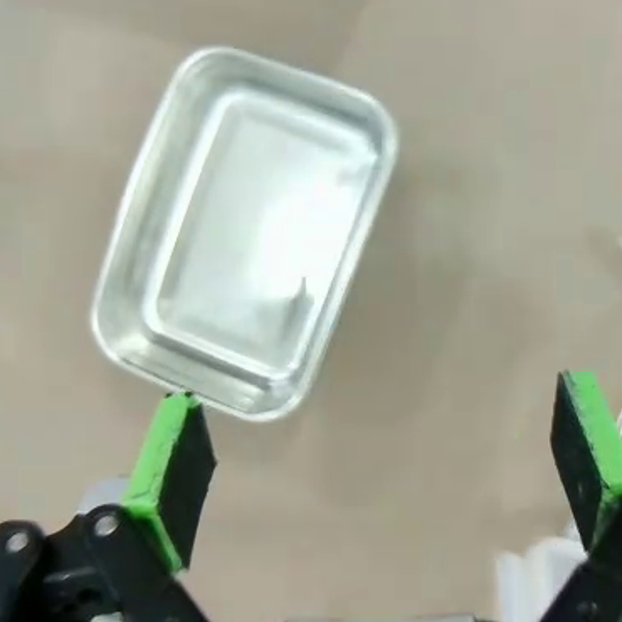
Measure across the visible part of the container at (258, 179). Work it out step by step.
Physical size ≈ 14.8 cm
Opposite edges: (127, 190), (352, 273)
Size in the image = √((352 - 127)² + (273 - 190)²) = 240 px
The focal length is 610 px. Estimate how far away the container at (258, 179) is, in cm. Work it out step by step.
Depth = focal length × physical size / size in the image = 610 × 14.8 / 240 = 37.6 cm
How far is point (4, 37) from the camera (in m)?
0.389
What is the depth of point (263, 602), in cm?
36.7
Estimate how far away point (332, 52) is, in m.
0.382
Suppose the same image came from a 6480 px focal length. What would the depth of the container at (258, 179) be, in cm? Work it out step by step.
Depth = focal length × physical size / size in the image = 6480 × 14.8 / 240 = 399.6 cm
